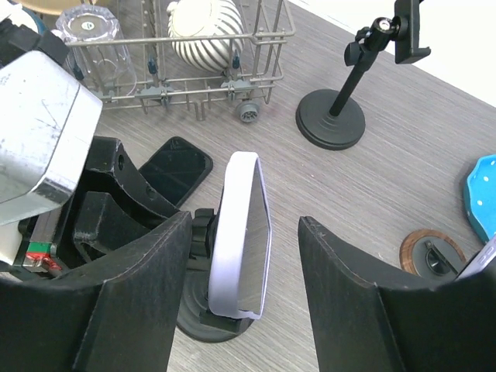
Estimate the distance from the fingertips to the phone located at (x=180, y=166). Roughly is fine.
Around 283 mm to the phone located at (x=180, y=166).
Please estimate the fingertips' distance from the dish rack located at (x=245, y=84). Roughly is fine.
The gap is 282 mm.
